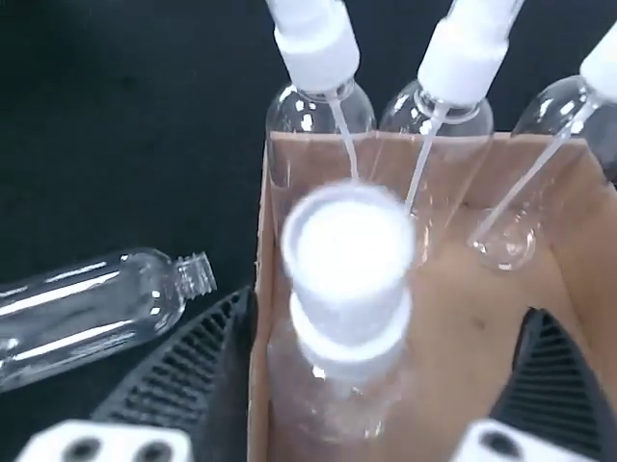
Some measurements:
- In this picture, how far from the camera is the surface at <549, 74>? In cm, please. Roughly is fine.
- Approximately 29 centimetres.
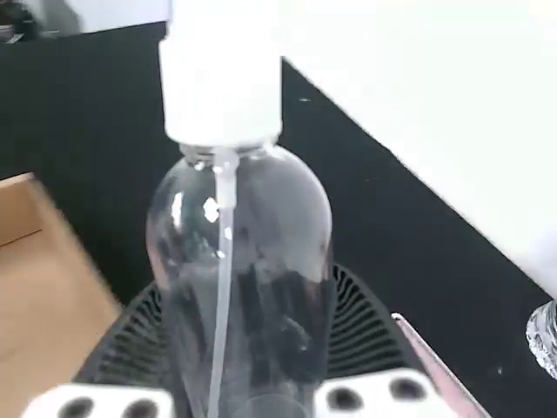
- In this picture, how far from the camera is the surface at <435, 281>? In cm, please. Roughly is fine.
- Approximately 31 centimetres.
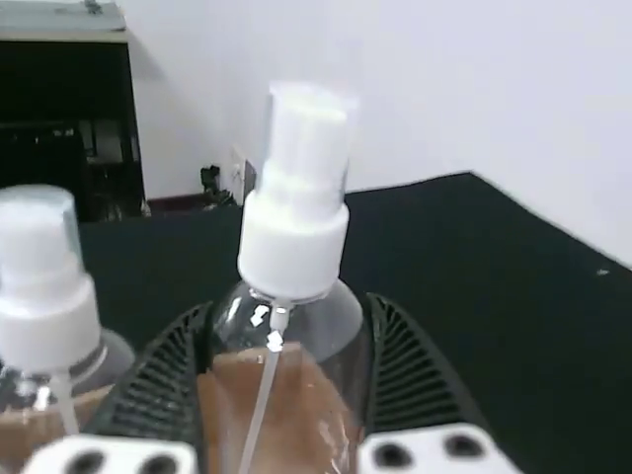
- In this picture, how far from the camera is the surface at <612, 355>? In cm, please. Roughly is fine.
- Approximately 28 centimetres.
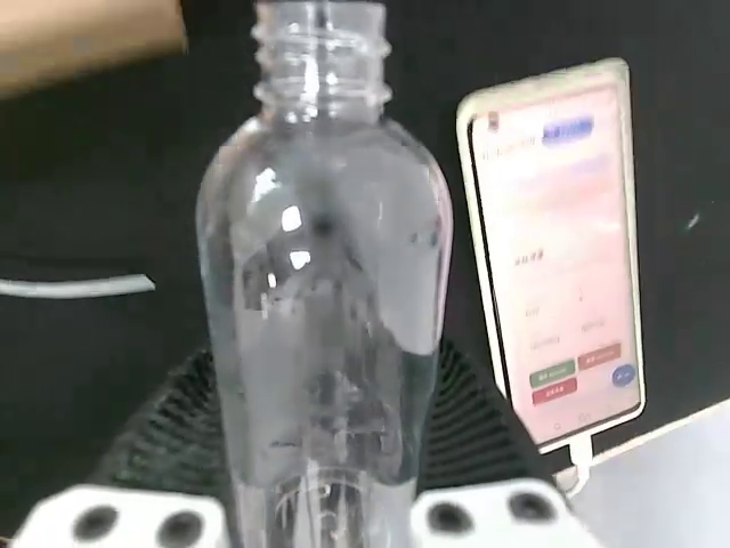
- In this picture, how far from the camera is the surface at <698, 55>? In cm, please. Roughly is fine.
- Approximately 23 centimetres.
